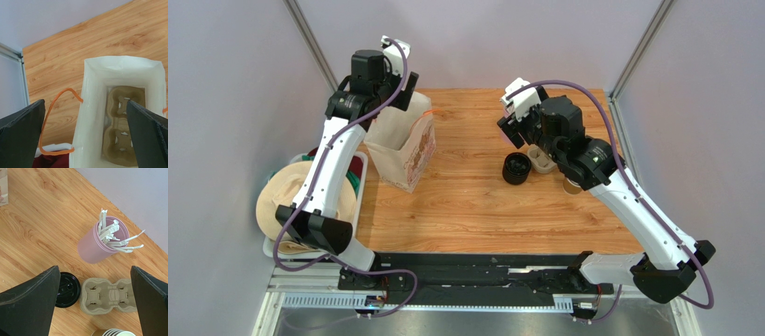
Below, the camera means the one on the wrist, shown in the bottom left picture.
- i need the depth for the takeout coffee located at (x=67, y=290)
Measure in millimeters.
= 432
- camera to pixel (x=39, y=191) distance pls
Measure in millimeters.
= 570
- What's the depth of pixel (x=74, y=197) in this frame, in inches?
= 24.2
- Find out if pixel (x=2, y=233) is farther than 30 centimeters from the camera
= Yes
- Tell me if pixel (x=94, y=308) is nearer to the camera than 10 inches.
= No
